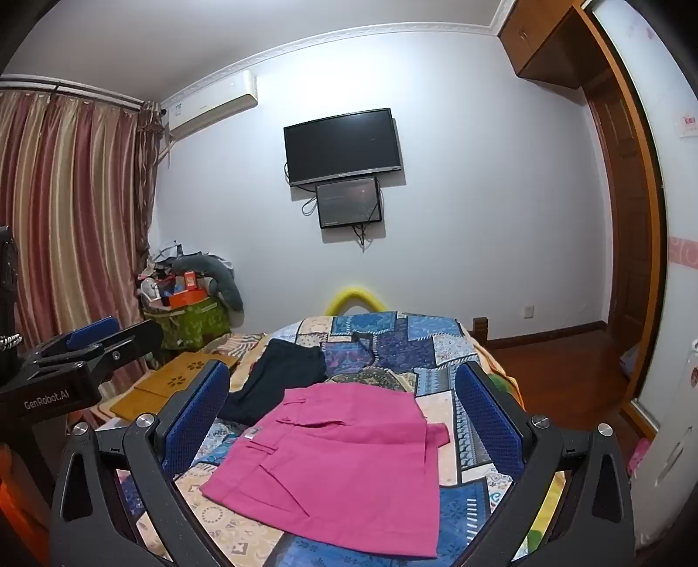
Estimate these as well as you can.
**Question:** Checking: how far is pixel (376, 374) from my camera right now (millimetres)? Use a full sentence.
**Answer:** The z-distance from the camera to pixel (376, 374) is 682 mm.

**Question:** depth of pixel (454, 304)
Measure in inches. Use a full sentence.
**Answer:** Pixel (454, 304) sits 67.0 in from the camera.

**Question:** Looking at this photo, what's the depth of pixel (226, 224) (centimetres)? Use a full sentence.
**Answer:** Pixel (226, 224) is at a depth of 187.2 cm.

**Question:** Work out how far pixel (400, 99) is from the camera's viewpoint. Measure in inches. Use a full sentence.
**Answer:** Pixel (400, 99) lies at roughly 57.2 in from the camera.

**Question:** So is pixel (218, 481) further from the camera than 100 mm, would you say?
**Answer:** Yes.

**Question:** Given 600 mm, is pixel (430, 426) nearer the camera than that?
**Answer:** Yes.

